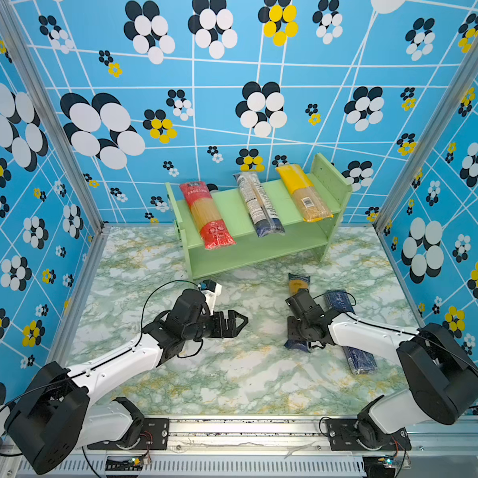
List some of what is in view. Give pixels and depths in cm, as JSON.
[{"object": "red spaghetti package", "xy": [214, 233], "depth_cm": 76.9}, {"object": "yellow spaghetti package", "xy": [313, 208], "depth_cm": 84.5}, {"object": "green two-tier wooden shelf", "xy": [306, 241], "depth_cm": 99.1}]
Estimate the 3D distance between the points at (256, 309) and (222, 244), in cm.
32.9
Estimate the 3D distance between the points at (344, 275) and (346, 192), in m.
0.352
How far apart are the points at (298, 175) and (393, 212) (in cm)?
50.3
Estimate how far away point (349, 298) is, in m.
0.980
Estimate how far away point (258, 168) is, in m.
1.058
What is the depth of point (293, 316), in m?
0.765
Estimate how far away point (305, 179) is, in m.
0.928
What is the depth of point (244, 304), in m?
0.994
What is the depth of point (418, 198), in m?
1.030
